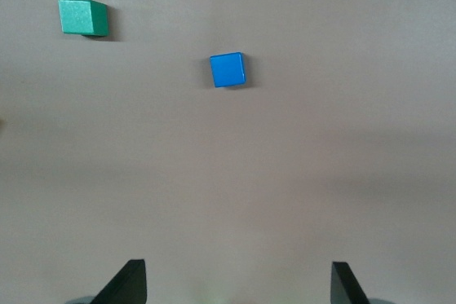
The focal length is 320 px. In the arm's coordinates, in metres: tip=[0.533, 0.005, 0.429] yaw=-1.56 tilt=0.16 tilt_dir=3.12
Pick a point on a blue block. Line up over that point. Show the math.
Blue block: pixel (227, 67)
Where the gripper would land: (255, 122)
Error right in the picture ≈ -0.042 m
Error up in the picture ≈ 0.097 m
Picture right, in the arm's axes = (cos(yaw), sin(yaw)) = (cos(-1.56), sin(-1.56)) = (0.011, -1.000)
Picture up, in the arm's axes = (-sin(yaw), cos(yaw)) = (1.000, 0.011)
Move = error right × picture right + error up × picture up = -0.042 × (0.011, -1.000) + 0.097 × (1.000, 0.011) = (0.097, 0.043) m
Goal = tip + move = (0.533, 0.005) + (0.097, 0.043) = (0.630, 0.048) m
Distance to move = √(0.097² + 0.043²) = 0.106 m
Lined up already (within 0.02 m)? 0.106 ≥ 0.02, so no
